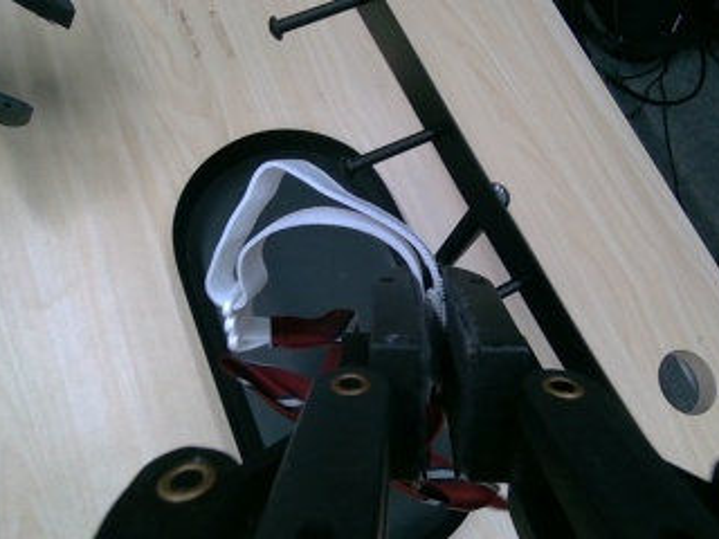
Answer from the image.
The spot at column 185, row 329 vs the peg at column 394, row 147: is the first one farther from the camera? Reply YES or NO.
YES
The spot at column 715, row 254 vs the spot at column 659, row 423: is the first one farther from the camera? Reply YES or NO.
YES
The spot at column 437, row 34 vs the spot at column 349, row 263: is the first one farther from the camera? Reply YES or NO.
YES
How far does the spot at column 446, row 205 lie from the point of view of this shot, in m?
0.389 meters
Quick one: depth of the spot at column 108, row 102, in m?
0.386 meters
